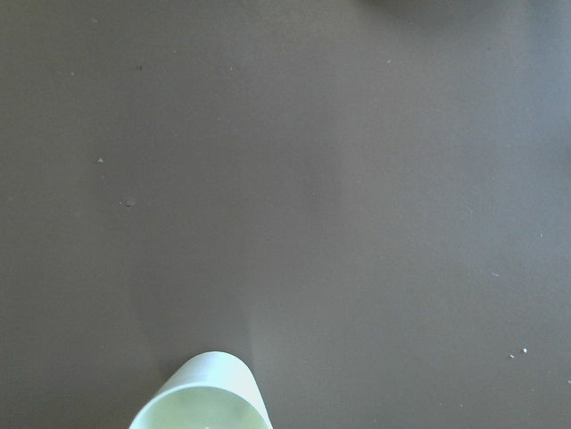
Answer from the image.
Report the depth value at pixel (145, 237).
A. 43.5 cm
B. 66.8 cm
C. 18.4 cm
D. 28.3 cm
D
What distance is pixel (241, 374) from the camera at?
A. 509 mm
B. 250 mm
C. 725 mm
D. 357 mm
B
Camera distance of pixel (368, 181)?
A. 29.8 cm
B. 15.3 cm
A
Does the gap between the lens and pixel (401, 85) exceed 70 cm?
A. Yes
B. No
B
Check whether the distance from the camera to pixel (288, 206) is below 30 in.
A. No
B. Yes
B
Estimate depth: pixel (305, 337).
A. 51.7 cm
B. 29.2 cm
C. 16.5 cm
B
